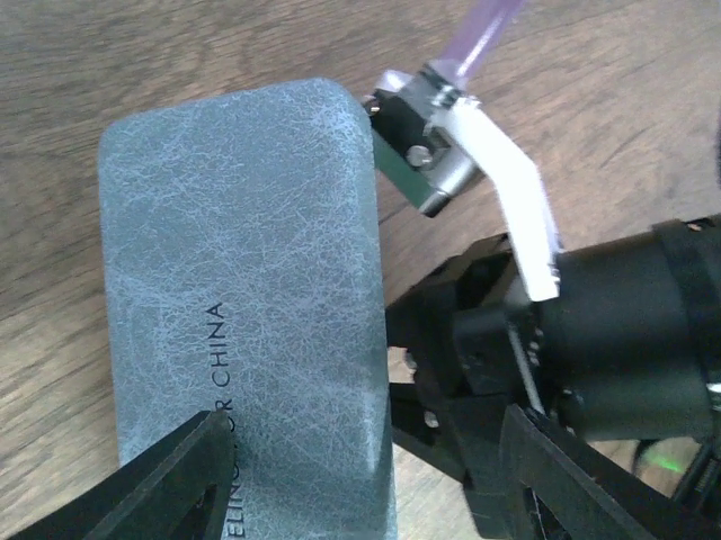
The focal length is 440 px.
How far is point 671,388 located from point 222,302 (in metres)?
0.10

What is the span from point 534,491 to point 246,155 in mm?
84

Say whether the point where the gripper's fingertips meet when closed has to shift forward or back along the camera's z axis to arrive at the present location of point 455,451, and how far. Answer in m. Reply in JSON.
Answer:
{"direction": "forward", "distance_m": 0.040}

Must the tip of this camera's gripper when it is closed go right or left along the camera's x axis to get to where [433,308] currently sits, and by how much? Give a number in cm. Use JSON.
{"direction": "right", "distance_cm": 1.9}

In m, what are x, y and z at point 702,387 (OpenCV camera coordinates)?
(0.076, 0.026, 0.099)

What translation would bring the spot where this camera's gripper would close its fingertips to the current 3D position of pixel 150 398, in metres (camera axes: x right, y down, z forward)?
(-0.048, -0.007, 0.003)

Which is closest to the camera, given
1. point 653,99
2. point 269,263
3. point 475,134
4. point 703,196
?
point 269,263

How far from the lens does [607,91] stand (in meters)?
0.30

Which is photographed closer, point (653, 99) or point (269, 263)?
point (269, 263)

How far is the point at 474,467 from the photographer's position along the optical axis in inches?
4.13

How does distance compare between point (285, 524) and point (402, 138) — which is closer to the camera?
point (285, 524)

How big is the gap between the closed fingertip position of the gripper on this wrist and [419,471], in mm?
142

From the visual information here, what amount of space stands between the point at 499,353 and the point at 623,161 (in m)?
0.28

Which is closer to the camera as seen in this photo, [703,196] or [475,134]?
[475,134]

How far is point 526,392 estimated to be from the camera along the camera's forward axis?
95mm

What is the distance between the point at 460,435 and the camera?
104 mm

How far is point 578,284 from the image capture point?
0.377 feet

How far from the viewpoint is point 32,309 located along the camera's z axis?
144 millimetres

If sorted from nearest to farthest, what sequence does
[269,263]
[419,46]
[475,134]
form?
[269,263]
[475,134]
[419,46]

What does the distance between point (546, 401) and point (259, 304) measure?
0.229 feet

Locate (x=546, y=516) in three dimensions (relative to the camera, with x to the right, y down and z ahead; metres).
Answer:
(0.033, 0.044, 0.078)

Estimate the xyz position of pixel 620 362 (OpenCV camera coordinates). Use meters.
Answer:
(0.061, 0.021, 0.105)

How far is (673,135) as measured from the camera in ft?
1.11

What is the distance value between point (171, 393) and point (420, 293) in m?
0.07

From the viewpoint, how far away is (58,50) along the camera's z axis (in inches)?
5.83

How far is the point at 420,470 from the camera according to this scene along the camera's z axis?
219 millimetres

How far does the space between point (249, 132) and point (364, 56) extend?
0.459 ft
